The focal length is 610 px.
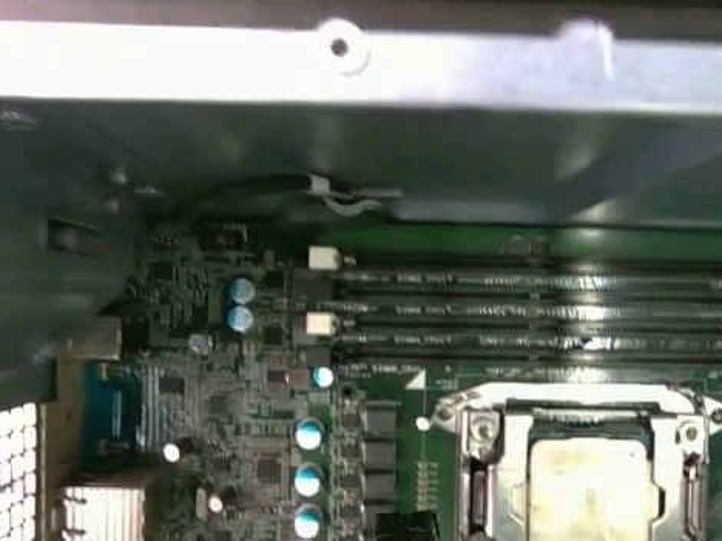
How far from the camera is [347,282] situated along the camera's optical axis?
203 mm

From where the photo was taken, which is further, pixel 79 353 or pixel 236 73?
pixel 79 353

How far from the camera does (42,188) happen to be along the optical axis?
11.1 cm

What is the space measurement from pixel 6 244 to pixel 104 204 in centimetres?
3.6

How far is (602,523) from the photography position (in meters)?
0.196

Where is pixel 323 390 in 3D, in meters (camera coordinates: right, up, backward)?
(-0.013, -0.041, -0.205)

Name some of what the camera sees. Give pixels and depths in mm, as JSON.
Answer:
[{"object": "cpu", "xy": [588, 500], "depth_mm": 196}, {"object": "case wall", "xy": [340, 68], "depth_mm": 58}]

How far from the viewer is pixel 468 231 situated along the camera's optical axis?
20.8 centimetres

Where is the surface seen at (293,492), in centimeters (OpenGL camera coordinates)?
(-2.3, -7.5, -20.3)

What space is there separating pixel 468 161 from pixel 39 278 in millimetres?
92

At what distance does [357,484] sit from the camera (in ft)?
0.664

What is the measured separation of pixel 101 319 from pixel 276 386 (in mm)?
60

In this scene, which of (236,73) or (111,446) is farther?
(111,446)

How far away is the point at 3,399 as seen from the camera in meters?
0.149

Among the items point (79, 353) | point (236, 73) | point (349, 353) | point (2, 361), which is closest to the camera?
point (236, 73)

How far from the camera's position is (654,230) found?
0.208 metres

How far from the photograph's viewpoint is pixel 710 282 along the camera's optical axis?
20.6 cm

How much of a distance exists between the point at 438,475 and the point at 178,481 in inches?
3.46
